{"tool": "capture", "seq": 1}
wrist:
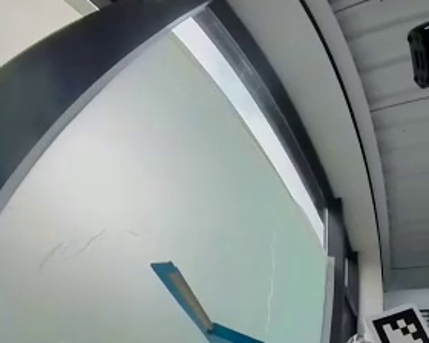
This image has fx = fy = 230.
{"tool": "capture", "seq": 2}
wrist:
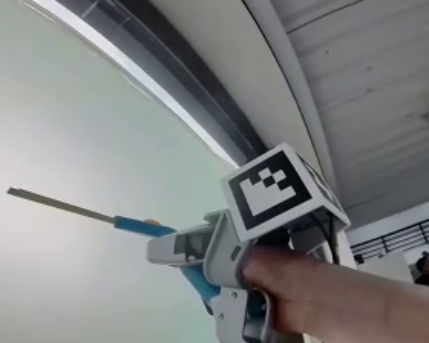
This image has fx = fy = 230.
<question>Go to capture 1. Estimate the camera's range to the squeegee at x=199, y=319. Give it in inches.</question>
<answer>Looks like 8.2 inches.</answer>
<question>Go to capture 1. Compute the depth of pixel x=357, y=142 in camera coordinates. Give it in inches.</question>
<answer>Maybe 58.2 inches.</answer>
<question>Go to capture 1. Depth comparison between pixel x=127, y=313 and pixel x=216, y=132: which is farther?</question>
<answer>Pixel x=216, y=132 lies farther out.</answer>
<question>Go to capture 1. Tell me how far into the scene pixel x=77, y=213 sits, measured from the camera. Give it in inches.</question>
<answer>Depth: 13.4 inches.</answer>
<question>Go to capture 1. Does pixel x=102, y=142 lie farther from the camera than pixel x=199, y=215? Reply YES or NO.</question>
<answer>NO</answer>
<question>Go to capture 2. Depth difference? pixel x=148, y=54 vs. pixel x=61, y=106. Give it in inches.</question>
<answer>26.1 inches more distance.</answer>
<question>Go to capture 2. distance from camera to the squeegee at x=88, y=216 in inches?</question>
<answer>About 10.3 inches.</answer>
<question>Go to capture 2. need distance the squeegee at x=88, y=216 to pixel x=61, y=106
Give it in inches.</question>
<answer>Estimated: 7.2 inches.</answer>
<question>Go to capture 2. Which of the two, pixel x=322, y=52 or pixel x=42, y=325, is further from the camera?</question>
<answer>Pixel x=322, y=52 is further away.</answer>
